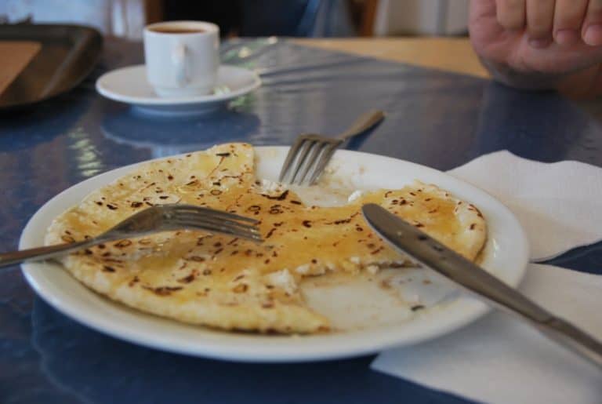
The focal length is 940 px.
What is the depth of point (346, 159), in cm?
57.0
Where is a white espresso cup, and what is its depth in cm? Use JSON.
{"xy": [182, 57], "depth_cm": 70.3}
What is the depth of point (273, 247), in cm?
45.2
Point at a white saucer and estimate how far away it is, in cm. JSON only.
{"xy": [179, 105], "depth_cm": 69.6}
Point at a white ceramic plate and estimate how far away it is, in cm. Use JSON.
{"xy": [329, 300], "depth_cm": 43.0}
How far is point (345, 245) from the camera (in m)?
0.455
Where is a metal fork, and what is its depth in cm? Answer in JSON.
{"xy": [320, 151], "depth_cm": 57.7}
